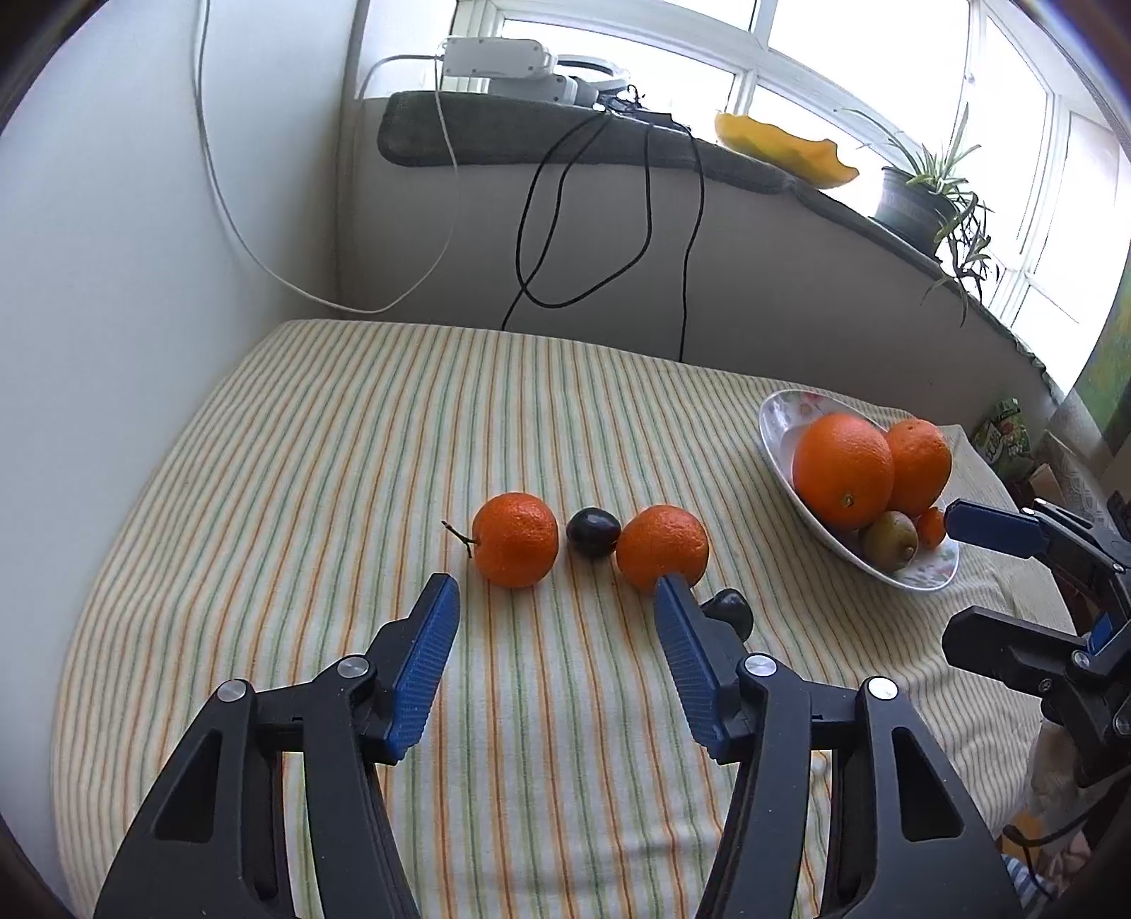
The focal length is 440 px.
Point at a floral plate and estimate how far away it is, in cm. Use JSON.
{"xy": [787, 413], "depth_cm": 27.1}
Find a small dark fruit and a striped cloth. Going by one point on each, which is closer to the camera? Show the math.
Small dark fruit: pixel (591, 531), depth: about 18.2 cm
Striped cloth: pixel (559, 786), depth: about 11.6 cm
Depths: 11.6 < 18.2
Closer: striped cloth
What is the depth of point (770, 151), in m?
0.349
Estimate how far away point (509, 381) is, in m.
0.275
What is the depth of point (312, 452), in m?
0.200
